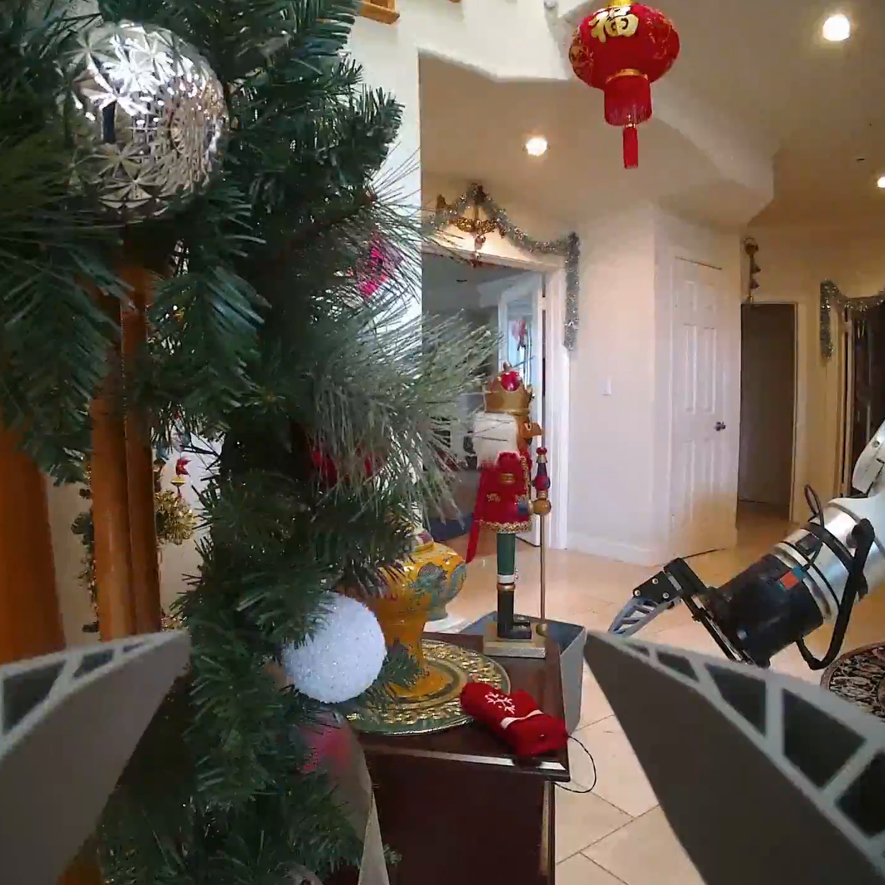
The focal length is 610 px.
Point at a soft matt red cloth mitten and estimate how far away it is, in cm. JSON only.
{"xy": [534, 734], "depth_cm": 55.1}
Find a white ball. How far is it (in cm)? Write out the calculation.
Position in the image: (338, 660)
Edge pixels: (306, 695), (371, 612)
Span in pixels = √((371 - 306)² + (695 - 612)²) = 105 px
Real span ≈ 6.7 cm
Depth = focal length × real span / span in pixels = 610 × 6.7 / 105 = 38.9 cm
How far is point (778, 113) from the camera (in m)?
2.932
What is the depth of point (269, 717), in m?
0.325
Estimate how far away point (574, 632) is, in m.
1.851
